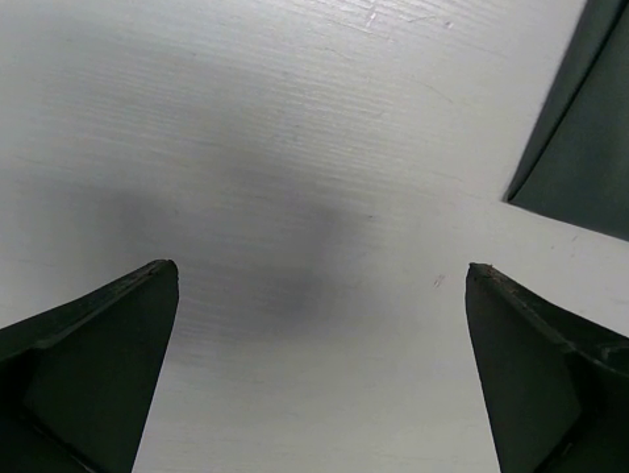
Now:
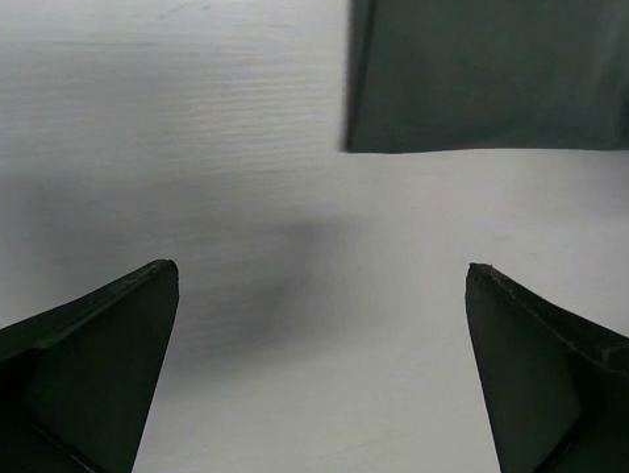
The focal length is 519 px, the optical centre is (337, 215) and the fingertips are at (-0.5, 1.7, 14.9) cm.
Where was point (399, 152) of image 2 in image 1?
[554, 216]
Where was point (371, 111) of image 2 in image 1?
[543, 172]
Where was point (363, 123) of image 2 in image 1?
[532, 180]
